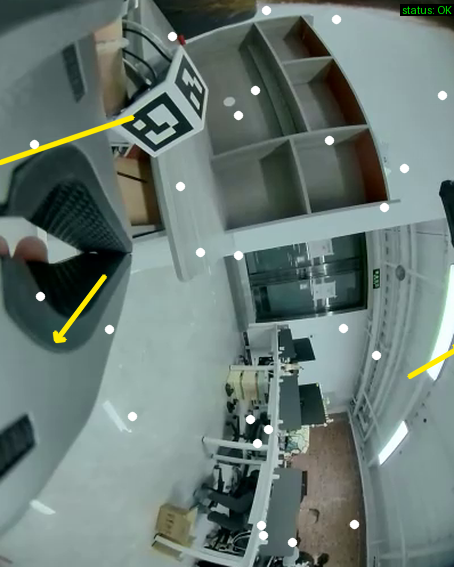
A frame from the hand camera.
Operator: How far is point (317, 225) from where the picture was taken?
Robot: About 56.5 cm.
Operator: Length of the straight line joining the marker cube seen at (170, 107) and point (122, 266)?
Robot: About 13.6 cm.
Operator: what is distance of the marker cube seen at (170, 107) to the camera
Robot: About 9.3 cm.
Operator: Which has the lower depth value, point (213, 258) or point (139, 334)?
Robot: Point (213, 258).
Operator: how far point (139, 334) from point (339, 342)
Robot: About 376.0 cm.
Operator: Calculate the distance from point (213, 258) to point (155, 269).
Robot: About 97.7 cm.
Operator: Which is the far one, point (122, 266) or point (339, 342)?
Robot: Point (339, 342).
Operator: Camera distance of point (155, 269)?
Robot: About 123.8 cm.
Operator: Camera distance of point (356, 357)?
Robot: About 322.5 cm.
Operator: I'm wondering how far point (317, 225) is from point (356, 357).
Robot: About 410.9 cm.
